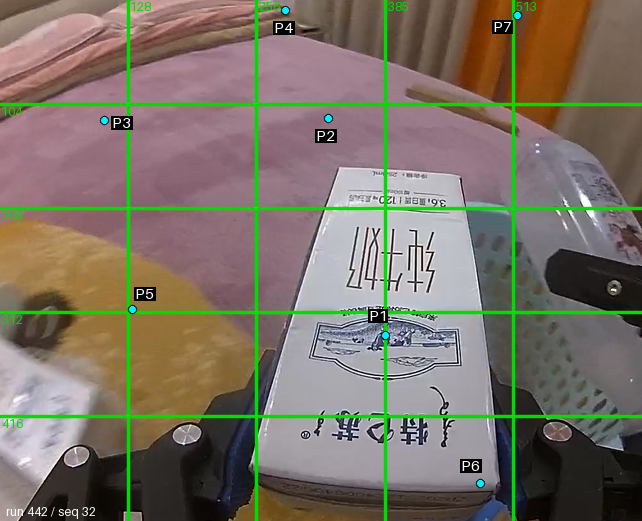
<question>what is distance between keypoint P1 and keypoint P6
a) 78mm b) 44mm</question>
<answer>b) 44mm</answer>
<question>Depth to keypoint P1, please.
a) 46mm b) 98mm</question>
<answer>b) 98mm</answer>
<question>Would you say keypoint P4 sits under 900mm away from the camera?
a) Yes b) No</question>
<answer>b) No</answer>
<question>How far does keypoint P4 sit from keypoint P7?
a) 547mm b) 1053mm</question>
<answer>b) 1053mm</answer>
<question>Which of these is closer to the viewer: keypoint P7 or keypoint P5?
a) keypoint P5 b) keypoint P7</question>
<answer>a) keypoint P5</answer>
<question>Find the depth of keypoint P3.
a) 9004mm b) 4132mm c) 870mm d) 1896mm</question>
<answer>c) 870mm</answer>
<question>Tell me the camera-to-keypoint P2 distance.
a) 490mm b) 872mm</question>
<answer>b) 872mm</answer>
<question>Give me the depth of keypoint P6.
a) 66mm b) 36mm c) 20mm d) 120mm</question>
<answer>a) 66mm</answer>
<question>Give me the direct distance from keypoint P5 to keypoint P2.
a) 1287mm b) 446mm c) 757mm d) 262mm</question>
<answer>c) 757mm</answer>
